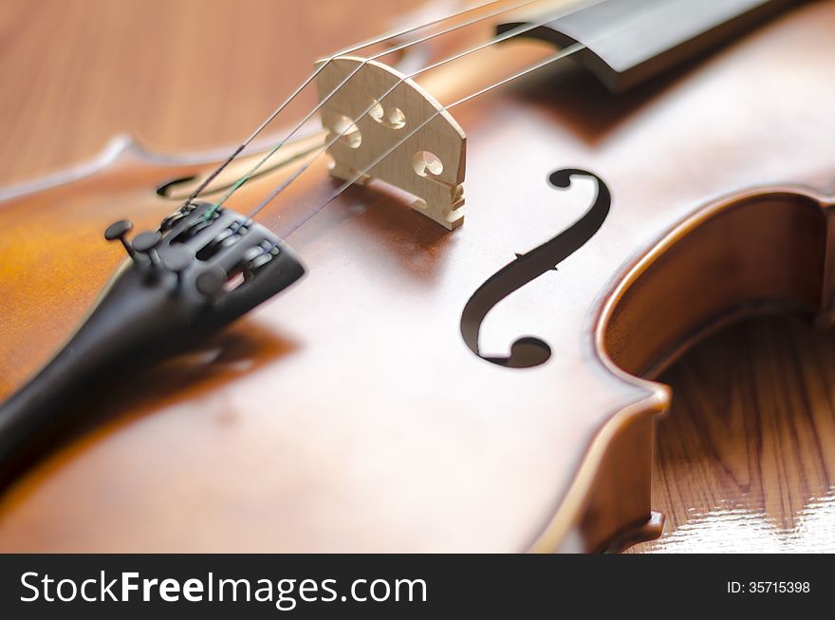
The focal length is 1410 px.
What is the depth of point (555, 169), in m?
0.313
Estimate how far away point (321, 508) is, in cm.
24.0
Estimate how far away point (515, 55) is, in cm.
35.2
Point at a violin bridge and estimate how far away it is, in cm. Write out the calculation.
Pixel: (391, 128)
Opposite edges: (324, 67), (463, 214)
Apparent size = √((463 - 324)² + (214 - 67)²) = 202 px
Real size ≈ 4.2 cm
Distance = focal length × real size / apparent size = 1410 × 4.2 / 202 = 29.3 cm
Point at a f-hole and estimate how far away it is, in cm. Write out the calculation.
Pixel: (533, 271)
Opposite edges: (480, 356), (598, 178)
Apparent size = √((598 - 480)² + (356 - 178)²) = 214 px
Real size ≈ 4.3 cm
Distance = focal length × real size / apparent size = 1410 × 4.3 / 214 = 28.3 cm
